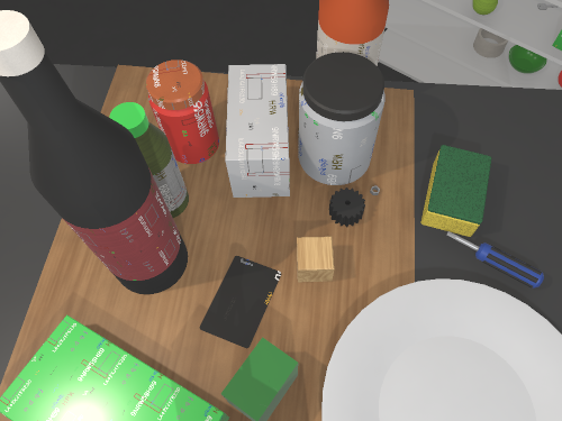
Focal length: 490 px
Which is further into the scene, the card located at column 241, row 301 or the bottle located at column 84, row 161? the card
Which is further into the scene, the jar located at column 340, row 117 or pixel column 266, row 84? pixel column 266, row 84
Give the depth of the gear located at column 346, row 207 relative to the camera. Measure in cm. roughly 52.5 cm
How far does pixel column 170, row 259 lie from the point of view of this shot? Measure in cm. roughly 47.1 cm
depth of pixel column 366, row 89
Measure in cm. roughly 46.4 cm
How far is pixel column 463, row 287 from where the picture was taken? Measure in cm. roughly 47.8 cm
What depth would a depth sensor at the camera report for pixel column 308, row 280? Measure in cm. roughly 50.1 cm
